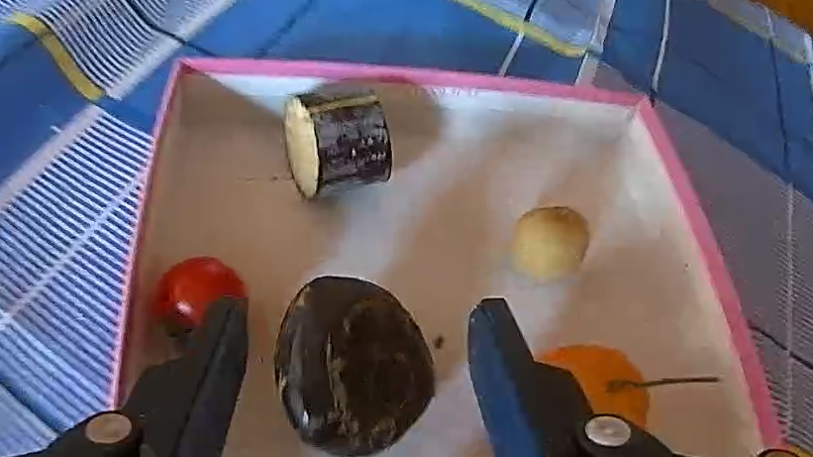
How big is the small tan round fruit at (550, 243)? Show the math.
Physical size: about 2.5 cm
Edge pixels: (550, 206), (550, 281)
Size in pixels = 281 - 206 = 75 px
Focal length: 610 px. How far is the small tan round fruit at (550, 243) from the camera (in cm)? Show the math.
Depth = focal length * physical size / size in pixels = 610 * 2.5 / 75 = 20.3 cm
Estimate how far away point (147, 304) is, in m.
0.157
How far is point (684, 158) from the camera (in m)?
0.260
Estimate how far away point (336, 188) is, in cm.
19.9
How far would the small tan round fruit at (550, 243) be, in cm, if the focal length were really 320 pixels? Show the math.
Depth = focal length * physical size / size in pixels = 320 * 2.5 / 75 = 10.7 cm
